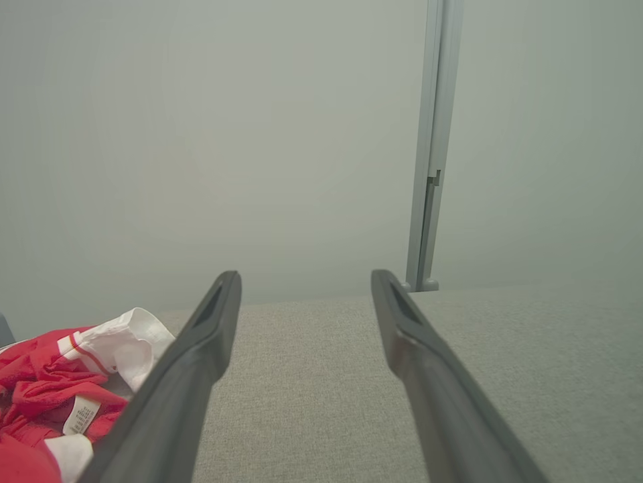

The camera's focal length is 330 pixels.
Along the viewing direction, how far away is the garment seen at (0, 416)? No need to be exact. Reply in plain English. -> It's roughly 21 cm from the lens.
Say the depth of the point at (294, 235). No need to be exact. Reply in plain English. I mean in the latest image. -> Roughly 73 cm from the viewpoint.
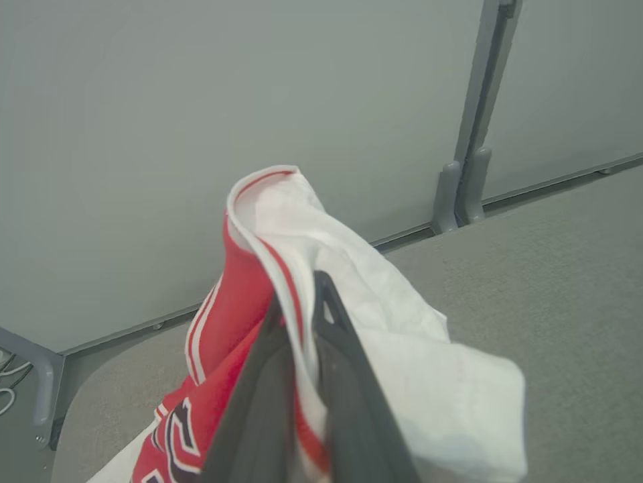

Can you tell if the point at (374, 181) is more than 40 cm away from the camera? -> yes
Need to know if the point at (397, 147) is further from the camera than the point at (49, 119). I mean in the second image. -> yes
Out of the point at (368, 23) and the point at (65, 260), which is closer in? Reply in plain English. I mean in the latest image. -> The point at (368, 23), it seems.
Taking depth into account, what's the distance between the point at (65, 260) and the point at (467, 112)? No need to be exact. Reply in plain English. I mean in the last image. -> Around 72 cm.
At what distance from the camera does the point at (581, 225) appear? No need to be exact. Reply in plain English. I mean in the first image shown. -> Looks like 81 cm.
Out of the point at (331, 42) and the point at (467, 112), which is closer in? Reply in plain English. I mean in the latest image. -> I'd say the point at (331, 42).
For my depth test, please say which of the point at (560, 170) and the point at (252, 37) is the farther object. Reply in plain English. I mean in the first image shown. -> That would be the point at (560, 170).
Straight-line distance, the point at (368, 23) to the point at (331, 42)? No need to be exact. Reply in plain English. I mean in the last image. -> It comes to 5 cm.
